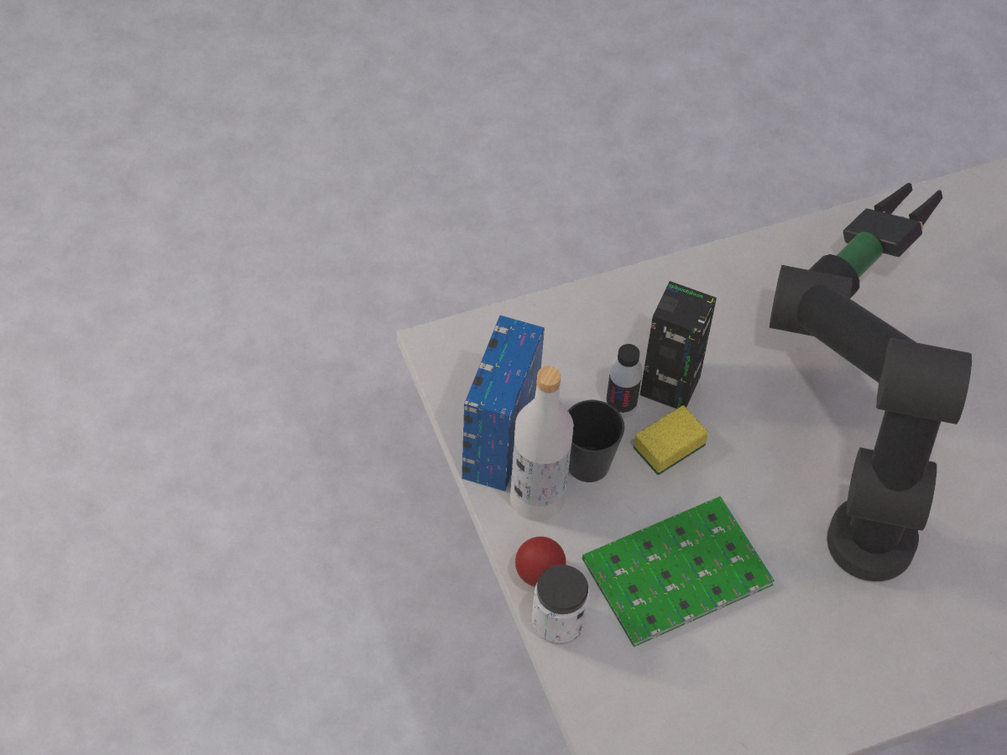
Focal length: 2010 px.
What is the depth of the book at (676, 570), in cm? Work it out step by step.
True span: about 21.6 cm
Edges: (607, 601), (747, 539)
Span in pixels = sqrt((747 - 607)^2 + (601 - 539)^2) = 153 px
Distance = focal length * true span / span in pixels = 2010 * 21.6 / 153 = 283.8 cm
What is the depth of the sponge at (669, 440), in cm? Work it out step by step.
True span: about 9.5 cm
Edges: (642, 458), (698, 422)
Span in pixels = sqrt((698 - 642)^2 + (458 - 422)^2) = 67 px
Distance = focal length * true span / span in pixels = 2010 * 9.5 / 67 = 285.0 cm
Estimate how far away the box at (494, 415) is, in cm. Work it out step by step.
True span: about 23.9 cm
Edges: (475, 481), (523, 321)
Span in pixels = sqrt((523 - 475)^2 + (481 - 321)^2) = 167 px
Distance = focal length * true span / span in pixels = 2010 * 23.9 / 167 = 287.7 cm
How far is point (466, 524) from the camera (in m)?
3.457
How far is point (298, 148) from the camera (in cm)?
391.5
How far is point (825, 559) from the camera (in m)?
2.749
